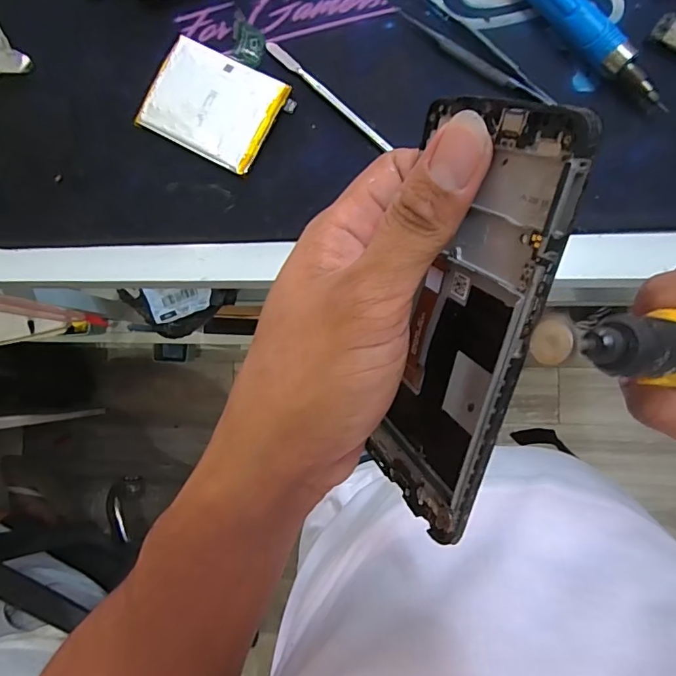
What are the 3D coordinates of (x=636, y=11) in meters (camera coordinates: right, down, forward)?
(0.171, -0.188, 0.268)

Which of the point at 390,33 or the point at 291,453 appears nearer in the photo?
the point at 291,453

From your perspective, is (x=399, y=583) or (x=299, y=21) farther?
(x=299, y=21)

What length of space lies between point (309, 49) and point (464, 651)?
1.050 feet

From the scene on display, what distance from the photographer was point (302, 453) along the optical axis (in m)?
0.15

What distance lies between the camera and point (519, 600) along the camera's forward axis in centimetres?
19.1

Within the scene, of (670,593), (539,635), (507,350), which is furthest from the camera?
(670,593)

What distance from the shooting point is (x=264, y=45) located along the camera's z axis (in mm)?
289

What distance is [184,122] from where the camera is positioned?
0.29 metres

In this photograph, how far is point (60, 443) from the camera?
1.33 metres

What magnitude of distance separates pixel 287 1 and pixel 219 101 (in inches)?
3.10

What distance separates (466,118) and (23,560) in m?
0.94

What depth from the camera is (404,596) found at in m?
0.20

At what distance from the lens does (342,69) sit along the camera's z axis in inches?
11.27

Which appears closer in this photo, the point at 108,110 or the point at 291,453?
the point at 291,453

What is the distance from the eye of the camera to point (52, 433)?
1.33 meters

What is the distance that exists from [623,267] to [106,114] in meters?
0.33

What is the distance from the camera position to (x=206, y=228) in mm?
289

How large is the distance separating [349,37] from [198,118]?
0.11 metres

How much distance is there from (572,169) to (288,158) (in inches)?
7.90

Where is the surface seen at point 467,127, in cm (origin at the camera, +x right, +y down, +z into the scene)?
(3.9, -6.3, 13.9)

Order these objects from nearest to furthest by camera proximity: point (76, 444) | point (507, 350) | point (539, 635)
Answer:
point (507, 350) → point (539, 635) → point (76, 444)

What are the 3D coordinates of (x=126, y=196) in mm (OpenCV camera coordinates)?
(-134, -89, 295)
